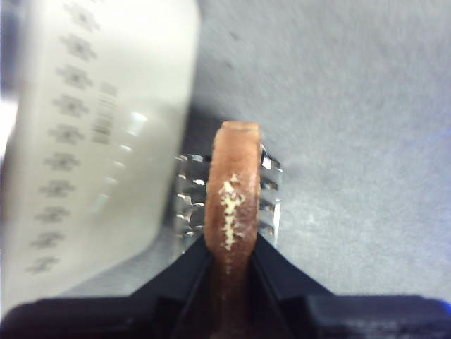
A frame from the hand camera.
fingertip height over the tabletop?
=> To bring its tips level with the tabletop, the hand must descend 15.4 cm.
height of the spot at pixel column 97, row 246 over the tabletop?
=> Measured up from the tabletop, the spot at pixel column 97, row 246 is at 10.8 cm.
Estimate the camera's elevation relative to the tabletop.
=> The camera is 28.0 cm above the tabletop.
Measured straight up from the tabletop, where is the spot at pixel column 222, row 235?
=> The spot at pixel column 222, row 235 is 18.9 cm above the tabletop.
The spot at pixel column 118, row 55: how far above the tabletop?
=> The spot at pixel column 118, row 55 is 12.4 cm above the tabletop.
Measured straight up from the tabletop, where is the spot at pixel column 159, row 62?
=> Relative to the tabletop, the height of the spot at pixel column 159, row 62 is 8.1 cm.
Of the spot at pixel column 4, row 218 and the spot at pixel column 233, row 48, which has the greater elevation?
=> The one that's higher is the spot at pixel column 4, row 218.
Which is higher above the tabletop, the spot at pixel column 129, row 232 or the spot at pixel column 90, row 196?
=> Of the spot at pixel column 129, row 232 and the spot at pixel column 90, row 196, the spot at pixel column 90, row 196 is higher.
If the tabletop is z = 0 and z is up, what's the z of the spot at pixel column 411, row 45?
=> Measured up from the tabletop, the spot at pixel column 411, row 45 is at 0.0 cm.
